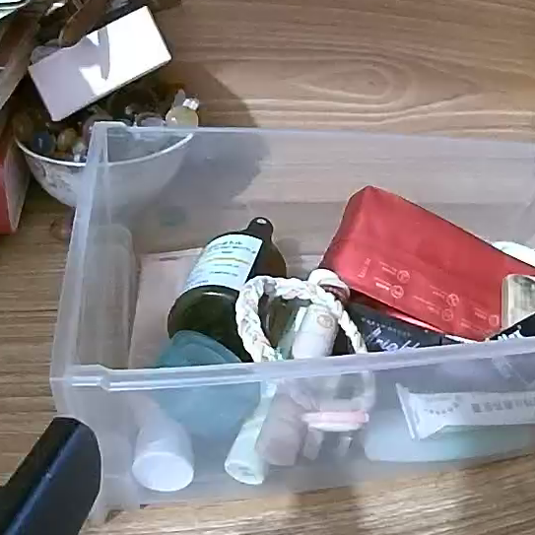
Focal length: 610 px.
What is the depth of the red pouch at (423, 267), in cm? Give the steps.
True span ≈ 8.9 cm
Endpoints: (339, 225), (500, 306)
Span in pixels = √((500 - 339)² + (306 - 225)²) = 180 px
Distance from the camera = focal length × true span / span in pixels = 610 × 8.9 / 180 = 30.2 cm
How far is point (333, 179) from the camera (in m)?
0.313
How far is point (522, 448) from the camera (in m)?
0.238
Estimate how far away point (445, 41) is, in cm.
41.7
